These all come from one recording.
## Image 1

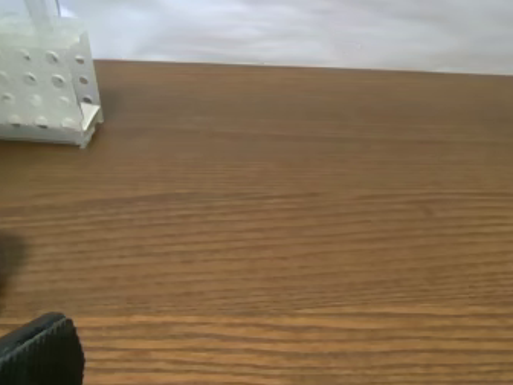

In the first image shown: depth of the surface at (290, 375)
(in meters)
0.268 meters
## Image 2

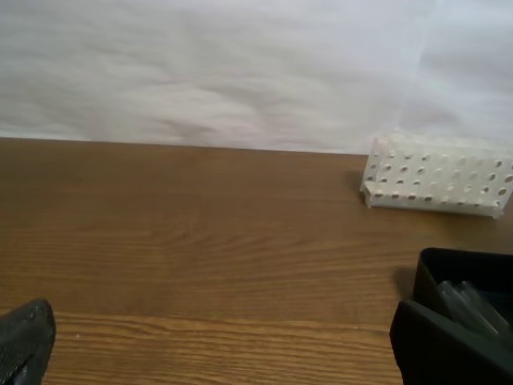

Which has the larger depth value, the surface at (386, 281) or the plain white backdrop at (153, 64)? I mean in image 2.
The plain white backdrop at (153, 64)
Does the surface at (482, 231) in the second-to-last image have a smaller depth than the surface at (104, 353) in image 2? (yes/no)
No
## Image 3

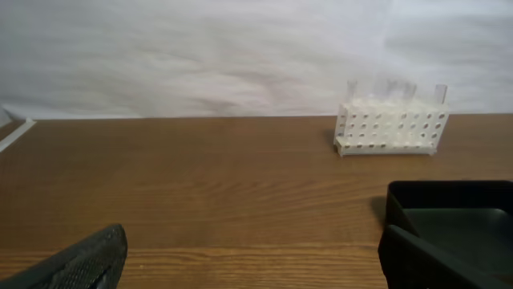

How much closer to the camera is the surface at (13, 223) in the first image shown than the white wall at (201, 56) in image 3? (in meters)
0.200 meters
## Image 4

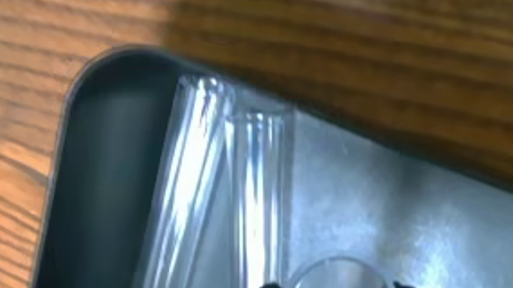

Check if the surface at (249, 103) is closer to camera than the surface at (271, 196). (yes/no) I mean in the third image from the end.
No
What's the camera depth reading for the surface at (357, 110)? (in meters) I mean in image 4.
0.169 meters
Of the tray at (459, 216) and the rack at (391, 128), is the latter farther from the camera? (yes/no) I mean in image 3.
Yes
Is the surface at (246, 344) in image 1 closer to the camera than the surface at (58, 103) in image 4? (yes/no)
No
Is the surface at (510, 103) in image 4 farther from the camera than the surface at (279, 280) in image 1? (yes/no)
No
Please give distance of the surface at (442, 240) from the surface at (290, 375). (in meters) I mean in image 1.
0.160 meters
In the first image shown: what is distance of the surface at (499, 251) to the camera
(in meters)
0.345 meters
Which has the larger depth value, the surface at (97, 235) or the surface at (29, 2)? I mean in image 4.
The surface at (29, 2)
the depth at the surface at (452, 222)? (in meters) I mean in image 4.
0.162 meters
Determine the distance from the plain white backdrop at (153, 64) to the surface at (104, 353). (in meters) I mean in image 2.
0.445 meters
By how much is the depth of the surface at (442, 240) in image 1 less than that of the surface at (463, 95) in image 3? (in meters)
0.266 meters
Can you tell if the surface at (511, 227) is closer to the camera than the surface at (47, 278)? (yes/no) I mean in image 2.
No
